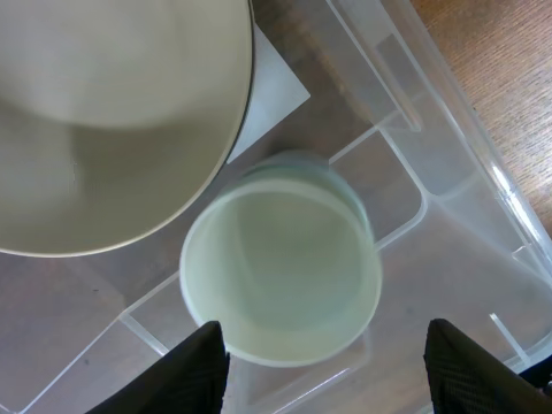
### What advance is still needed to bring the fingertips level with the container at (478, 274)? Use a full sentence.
Only counting the approach direction, the container at (478, 274) is forward of the fingertip plane by 16.9 cm.

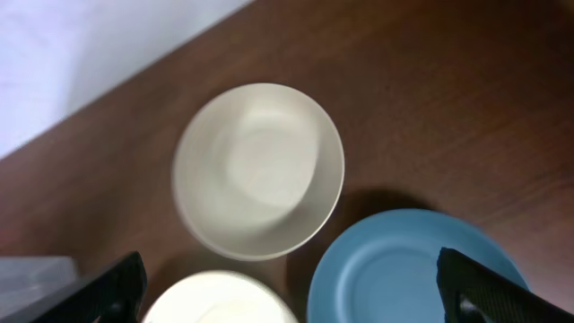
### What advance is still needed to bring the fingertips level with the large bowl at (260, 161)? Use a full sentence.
Only counting the approach direction, the large bowl at (260, 161) is forward of the fingertip plane by 27.9 cm.

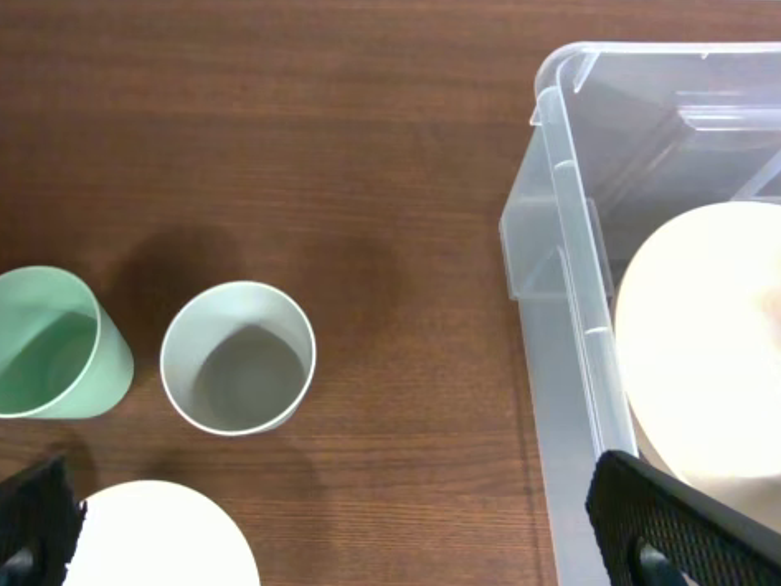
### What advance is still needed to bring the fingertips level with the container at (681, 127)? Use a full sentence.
Only counting the approach direction, the container at (681, 127) is forward of the fingertip plane by 25.2 cm.

